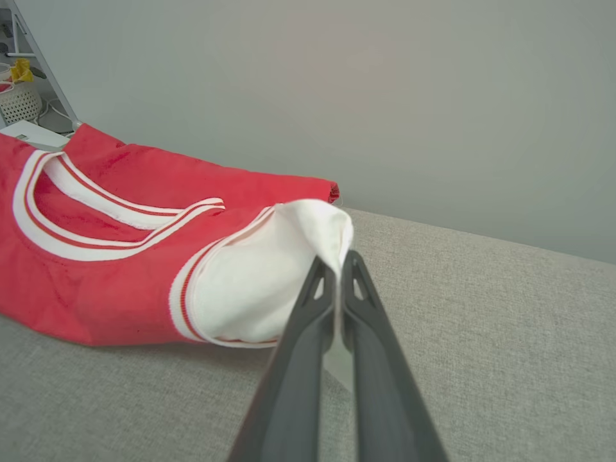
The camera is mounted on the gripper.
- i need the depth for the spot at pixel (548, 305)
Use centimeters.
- Maybe 23 cm.
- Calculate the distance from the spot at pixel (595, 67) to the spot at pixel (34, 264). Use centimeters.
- Somewhere around 50 cm.
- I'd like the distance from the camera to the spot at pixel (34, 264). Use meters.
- I'd estimate 0.21 m.
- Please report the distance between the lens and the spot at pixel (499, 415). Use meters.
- Roughly 0.17 m from the viewpoint.
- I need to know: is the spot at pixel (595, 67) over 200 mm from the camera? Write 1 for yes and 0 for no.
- 1
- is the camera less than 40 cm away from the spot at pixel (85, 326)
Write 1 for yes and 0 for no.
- 1
